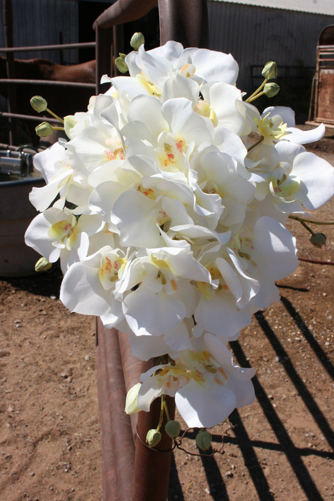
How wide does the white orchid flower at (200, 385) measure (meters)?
Around 0.092 m.
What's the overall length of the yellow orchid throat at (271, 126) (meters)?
Around 0.029 m.
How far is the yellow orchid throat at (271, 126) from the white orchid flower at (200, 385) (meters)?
Around 0.220 m.
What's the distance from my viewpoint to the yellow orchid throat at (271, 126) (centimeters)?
Around 62.3 cm.
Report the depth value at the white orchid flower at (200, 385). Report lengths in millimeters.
Around 596 mm.
